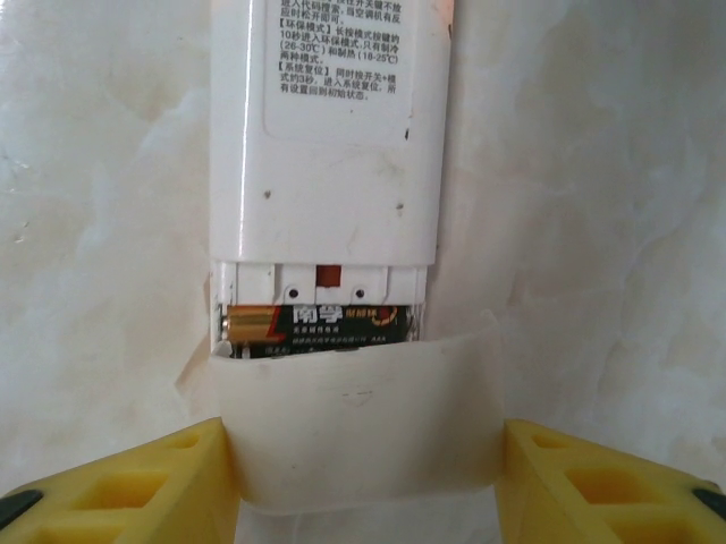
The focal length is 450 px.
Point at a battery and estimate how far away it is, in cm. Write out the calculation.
Position in the image: (261, 331)
Endpoints: (227, 332), (415, 328)
Apparent size = √((415 − 227)² + (332 − 328)²) = 188 px
Actual size ≈ 4.5 cm
Depth = focal length × actual size ÷ apparent size = 450 × 4.5 ÷ 188 = 10.8 cm
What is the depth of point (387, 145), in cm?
9.9
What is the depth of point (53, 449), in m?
0.107
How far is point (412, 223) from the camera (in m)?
0.104
